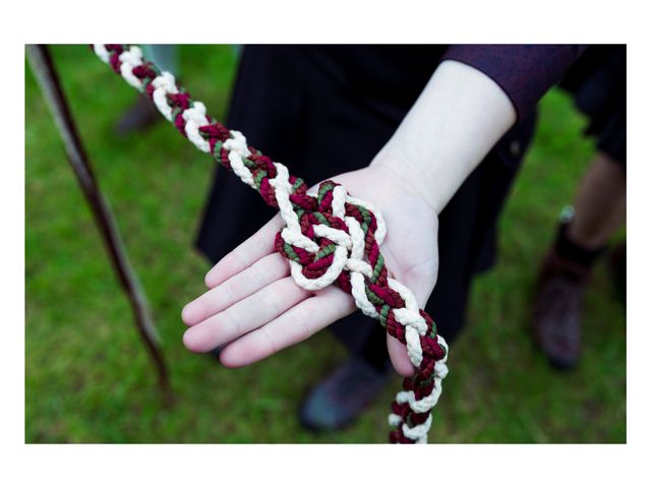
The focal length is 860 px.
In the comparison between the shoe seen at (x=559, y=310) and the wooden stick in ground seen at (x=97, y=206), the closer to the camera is the wooden stick in ground.
